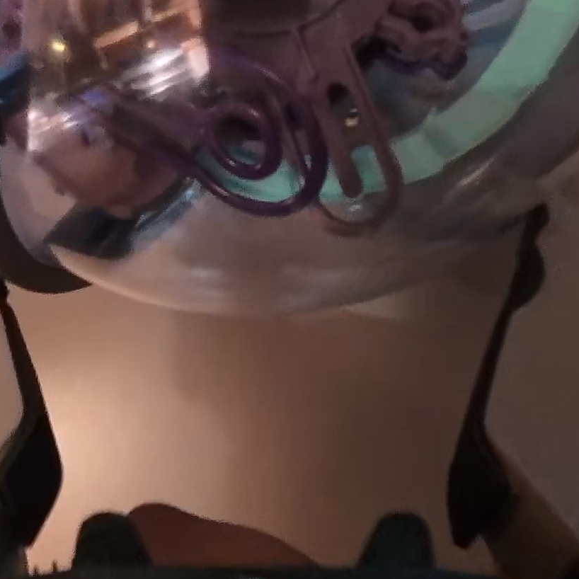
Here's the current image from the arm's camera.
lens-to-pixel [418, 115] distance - 79mm.
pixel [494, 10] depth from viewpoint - 73mm.
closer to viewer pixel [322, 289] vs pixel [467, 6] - Pixel [467, 6].
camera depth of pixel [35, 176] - 71mm.
